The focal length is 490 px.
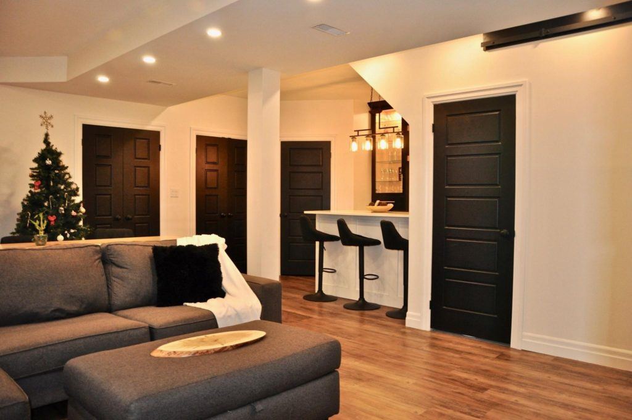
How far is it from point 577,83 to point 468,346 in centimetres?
227

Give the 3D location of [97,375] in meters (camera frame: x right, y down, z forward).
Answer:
(-0.93, 0.71, 2.09)

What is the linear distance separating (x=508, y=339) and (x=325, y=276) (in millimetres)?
2620

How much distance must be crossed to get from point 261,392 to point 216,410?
0.77 ft

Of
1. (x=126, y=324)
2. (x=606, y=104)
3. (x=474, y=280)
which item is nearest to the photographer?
(x=126, y=324)

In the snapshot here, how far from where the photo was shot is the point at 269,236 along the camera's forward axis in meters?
4.89

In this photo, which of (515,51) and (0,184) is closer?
(515,51)

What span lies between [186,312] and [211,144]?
4.59 metres

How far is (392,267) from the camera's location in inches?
215

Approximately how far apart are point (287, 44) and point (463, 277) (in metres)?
2.55

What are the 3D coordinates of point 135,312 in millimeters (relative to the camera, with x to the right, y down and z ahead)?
(-1202, 684, 3246)

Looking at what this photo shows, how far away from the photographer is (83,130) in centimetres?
629

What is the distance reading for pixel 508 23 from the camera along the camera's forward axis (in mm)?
3541

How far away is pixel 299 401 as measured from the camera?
2404mm

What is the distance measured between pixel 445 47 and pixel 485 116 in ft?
2.54

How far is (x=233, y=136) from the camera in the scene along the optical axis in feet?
25.4

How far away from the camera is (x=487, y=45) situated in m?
4.12

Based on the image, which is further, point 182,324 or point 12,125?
point 12,125

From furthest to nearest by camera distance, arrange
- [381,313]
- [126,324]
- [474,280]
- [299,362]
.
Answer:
[381,313] → [474,280] → [126,324] → [299,362]

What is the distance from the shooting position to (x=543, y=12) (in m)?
3.30

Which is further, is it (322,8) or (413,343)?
(413,343)

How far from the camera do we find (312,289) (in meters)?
6.60

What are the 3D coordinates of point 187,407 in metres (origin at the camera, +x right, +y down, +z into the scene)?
(-0.52, 0.80, 1.97)
